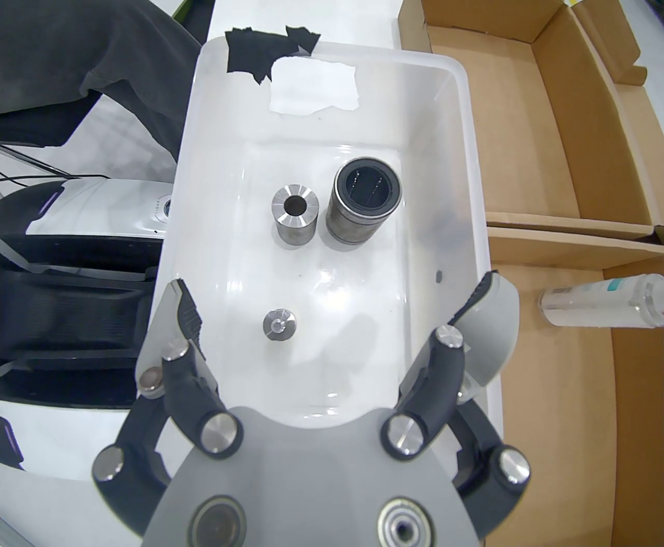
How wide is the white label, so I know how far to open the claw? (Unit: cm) 4.5cm
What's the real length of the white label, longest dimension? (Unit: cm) 7.2cm
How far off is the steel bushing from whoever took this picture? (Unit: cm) 20.3cm
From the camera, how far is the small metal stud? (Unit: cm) 20.5cm
